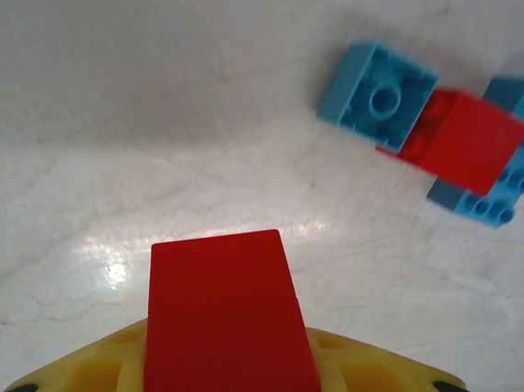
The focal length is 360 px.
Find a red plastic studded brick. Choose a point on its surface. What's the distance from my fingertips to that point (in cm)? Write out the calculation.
Where the fingertips would meet: pixel (233, 345), depth ≈ 9.3 cm
Red plastic studded brick: pixel (230, 364), depth ≈ 6.6 cm
Ahead = object depth − fingertip depth = 6.6 − 9.3 = -2.7 cm
Right of the fingertips ≈ -0.1 cm
Down from the fingertips ≈ -0.7 cm
Straight-line distance = √(ahead² + right² + down²) = √((-2.7)² + (-0.1)² + (-0.7)²) = 2.8 cm
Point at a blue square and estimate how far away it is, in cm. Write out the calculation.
Position in the image: (379, 93)
Opposite edges: (335, 73), (419, 115)
Apparent span = √((419 − 335)² + (115 − 73)²) = 94 px
Actual span ≈ 3.6 cm
Distance from the camera = focal length × actual span / apparent span = 360 × 3.6 / 94 = 13.8 cm
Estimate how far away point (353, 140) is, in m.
0.162
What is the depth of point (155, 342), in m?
0.069
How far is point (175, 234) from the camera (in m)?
0.164
